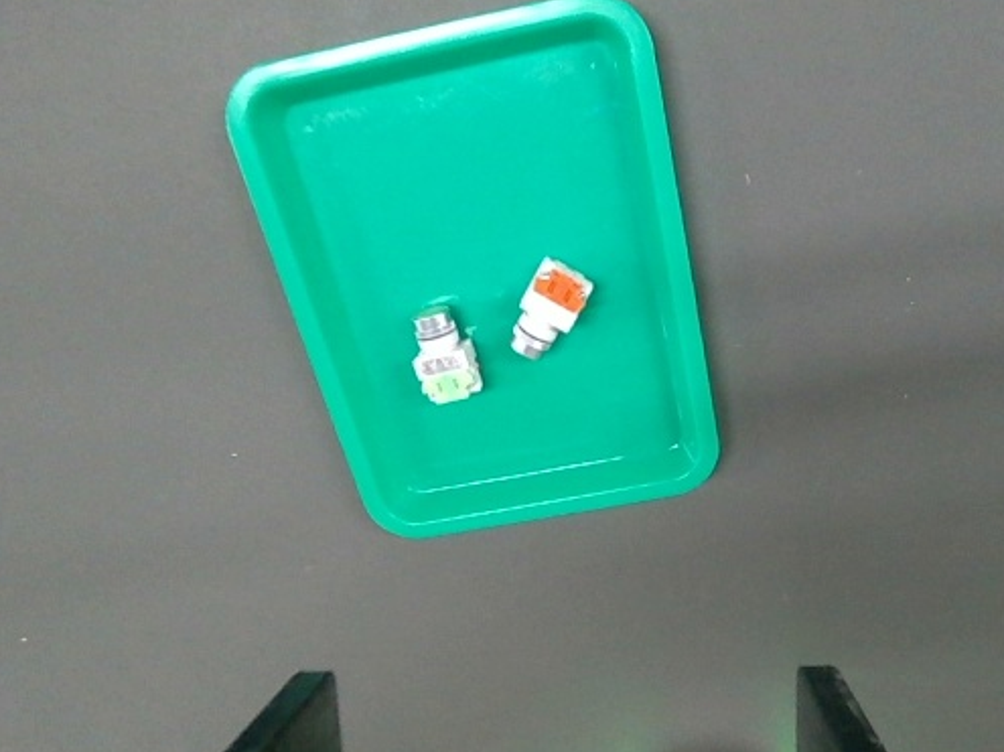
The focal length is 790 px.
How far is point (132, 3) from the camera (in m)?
0.48
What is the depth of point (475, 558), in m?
0.63
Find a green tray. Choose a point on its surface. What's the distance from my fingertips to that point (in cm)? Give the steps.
Where the fingertips would meet: at (571, 721), depth ≈ 16.4 cm
Green tray: at (418, 163), depth ≈ 51.0 cm
Ahead = object depth - fingertip depth = 51.0 - 16.4 = 34.6 cm
Right of the fingertips ≈ -12.1 cm
Down from the fingertips ≈ -23.2 cm
Straight-line distance = √(ahead² + right² + down²) = √(34.6² + (-12.1)² + (-23.2)²) = 43.4 cm
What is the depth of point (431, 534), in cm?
58.9
